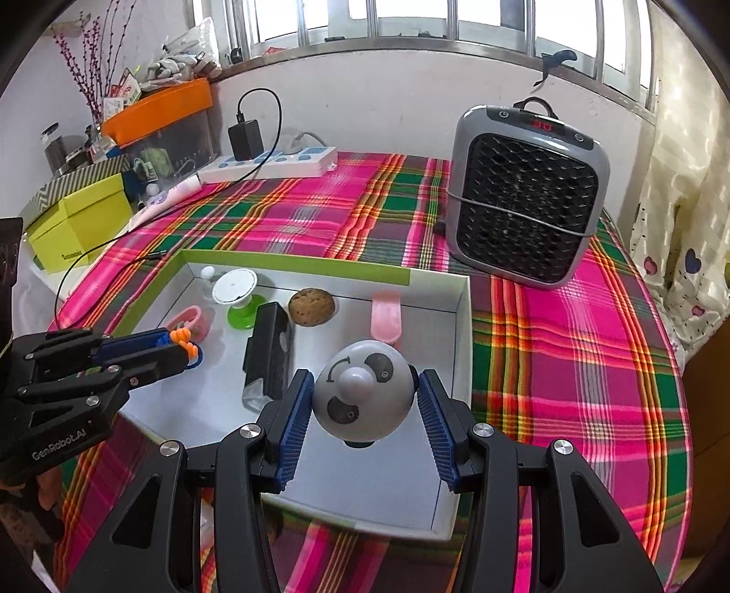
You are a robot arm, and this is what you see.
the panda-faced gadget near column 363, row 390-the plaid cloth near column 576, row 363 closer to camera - The panda-faced gadget
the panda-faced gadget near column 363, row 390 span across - 4.4 centimeters
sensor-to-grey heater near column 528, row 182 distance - 14.6 centimeters
